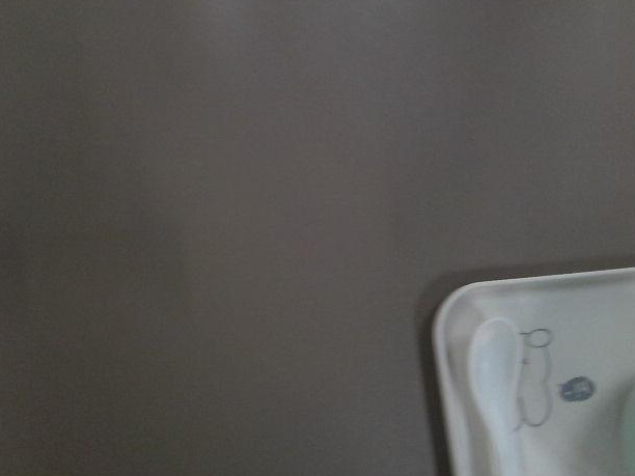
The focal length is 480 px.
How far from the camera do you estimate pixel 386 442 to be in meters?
0.291

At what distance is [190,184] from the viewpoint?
10.87 inches

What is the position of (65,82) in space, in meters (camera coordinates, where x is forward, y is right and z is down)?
(0.264, -0.138, -0.085)

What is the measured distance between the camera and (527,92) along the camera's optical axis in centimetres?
33.6

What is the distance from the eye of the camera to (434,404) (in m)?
0.300

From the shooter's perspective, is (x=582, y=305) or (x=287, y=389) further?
(x=582, y=305)

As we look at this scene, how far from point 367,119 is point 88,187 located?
6.65 inches

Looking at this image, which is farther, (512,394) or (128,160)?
(512,394)

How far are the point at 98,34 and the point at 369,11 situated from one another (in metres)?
0.165

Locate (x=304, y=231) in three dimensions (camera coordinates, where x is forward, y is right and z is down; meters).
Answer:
(0.290, -0.008, -0.004)

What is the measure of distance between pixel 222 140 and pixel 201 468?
0.186 meters

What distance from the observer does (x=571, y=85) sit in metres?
0.345

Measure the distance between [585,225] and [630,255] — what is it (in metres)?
0.043

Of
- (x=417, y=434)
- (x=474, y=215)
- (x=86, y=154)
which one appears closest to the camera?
(x=86, y=154)

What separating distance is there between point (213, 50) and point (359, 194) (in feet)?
0.400

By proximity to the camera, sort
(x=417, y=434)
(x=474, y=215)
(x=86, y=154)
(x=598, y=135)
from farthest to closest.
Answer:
(x=598, y=135), (x=474, y=215), (x=417, y=434), (x=86, y=154)

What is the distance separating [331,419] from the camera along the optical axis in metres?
0.285

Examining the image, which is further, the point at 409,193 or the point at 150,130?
the point at 409,193

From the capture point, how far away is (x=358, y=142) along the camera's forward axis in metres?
0.303

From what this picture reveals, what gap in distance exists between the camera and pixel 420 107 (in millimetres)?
315

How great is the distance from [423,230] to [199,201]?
140 millimetres

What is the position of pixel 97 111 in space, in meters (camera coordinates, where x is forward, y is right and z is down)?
(0.267, -0.122, -0.070)

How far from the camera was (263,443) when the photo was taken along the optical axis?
0.274 m
